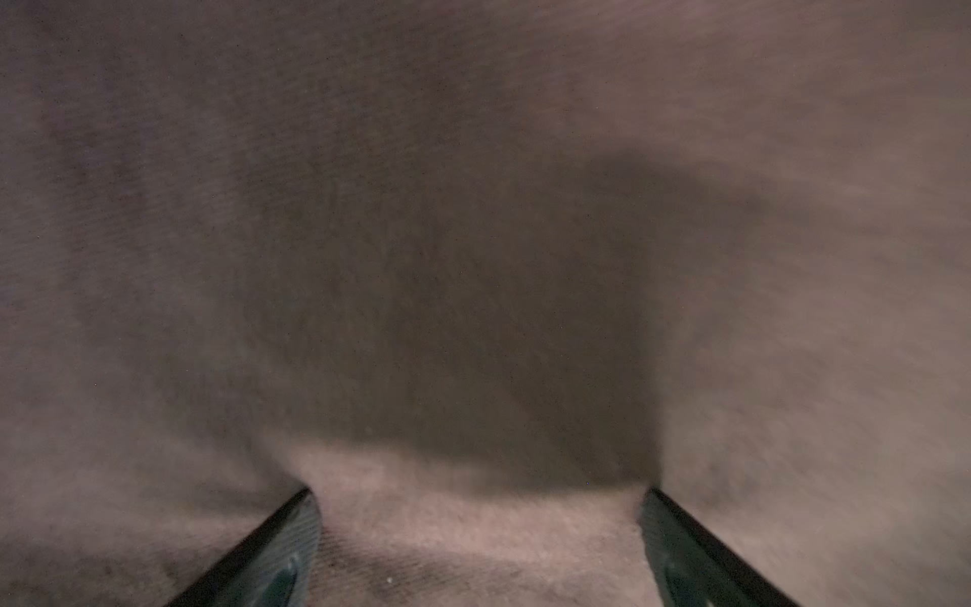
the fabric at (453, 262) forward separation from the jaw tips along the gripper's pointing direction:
13 millimetres.
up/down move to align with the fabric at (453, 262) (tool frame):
Up: 62 millimetres.
